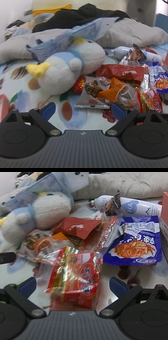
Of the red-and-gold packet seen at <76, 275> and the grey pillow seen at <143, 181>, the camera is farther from the grey pillow.
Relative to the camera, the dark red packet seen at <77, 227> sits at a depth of 240 millimetres.
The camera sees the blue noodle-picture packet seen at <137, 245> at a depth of 197 millimetres.
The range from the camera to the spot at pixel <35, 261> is 246 millimetres.
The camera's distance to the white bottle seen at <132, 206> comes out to 274 millimetres.
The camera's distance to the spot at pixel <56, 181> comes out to 289 millimetres.
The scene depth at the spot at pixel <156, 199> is 369 millimetres.
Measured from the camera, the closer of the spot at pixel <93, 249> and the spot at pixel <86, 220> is the spot at pixel <93, 249>.
